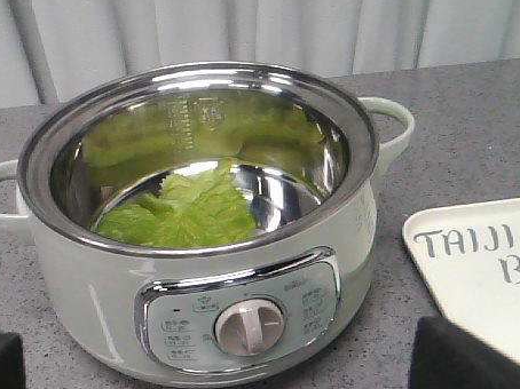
Question: Tell me whether the cream-white tray is left or right of the end effector.
Answer: The answer is right.

Question: In gripper-forward terms, how far away is the cream-white tray from the tips? Report lengths in inches.
Answer: The cream-white tray: 12 inches.

